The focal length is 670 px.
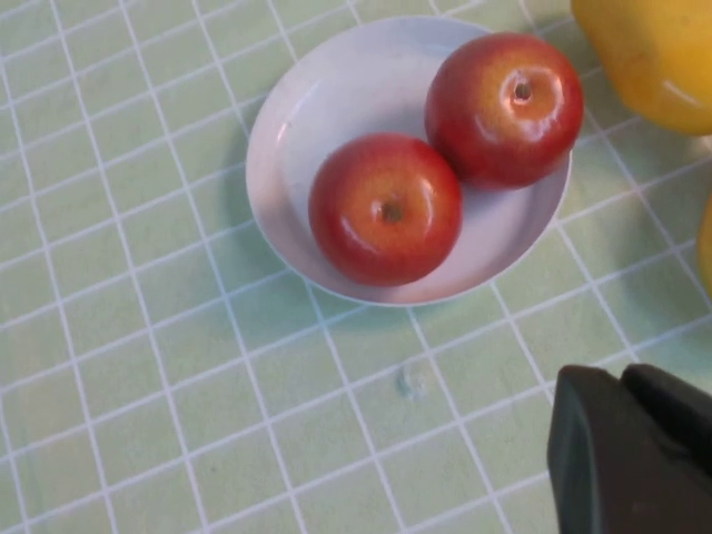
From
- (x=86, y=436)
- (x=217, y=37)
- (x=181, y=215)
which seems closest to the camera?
(x=86, y=436)

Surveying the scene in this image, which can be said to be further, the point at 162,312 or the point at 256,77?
the point at 256,77

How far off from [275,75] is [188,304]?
162 millimetres

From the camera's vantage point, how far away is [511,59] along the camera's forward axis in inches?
12.75

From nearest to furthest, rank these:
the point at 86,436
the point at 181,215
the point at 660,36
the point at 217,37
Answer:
1. the point at 660,36
2. the point at 86,436
3. the point at 181,215
4. the point at 217,37

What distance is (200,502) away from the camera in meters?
0.361

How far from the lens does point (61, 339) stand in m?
0.406

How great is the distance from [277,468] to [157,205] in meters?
0.182

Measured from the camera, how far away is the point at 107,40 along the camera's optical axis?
1.562ft

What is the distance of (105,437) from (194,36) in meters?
0.271

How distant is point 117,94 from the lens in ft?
1.506

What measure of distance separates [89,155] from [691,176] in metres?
0.368

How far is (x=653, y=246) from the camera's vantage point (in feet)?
1.197

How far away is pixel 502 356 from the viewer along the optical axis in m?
0.359

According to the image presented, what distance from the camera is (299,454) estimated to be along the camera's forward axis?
36.0 centimetres

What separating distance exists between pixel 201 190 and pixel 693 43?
28.5cm

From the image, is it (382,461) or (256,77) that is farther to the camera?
(256,77)

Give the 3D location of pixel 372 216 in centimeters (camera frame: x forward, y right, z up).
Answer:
(31.4, 1.0, 2.8)

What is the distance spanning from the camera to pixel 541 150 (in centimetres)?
32.9

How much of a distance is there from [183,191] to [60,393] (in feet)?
0.461

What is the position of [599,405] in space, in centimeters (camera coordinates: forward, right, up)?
(9.5, 3.5, -1.8)

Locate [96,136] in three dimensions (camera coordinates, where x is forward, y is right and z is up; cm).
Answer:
(45.1, -17.0, 9.3)
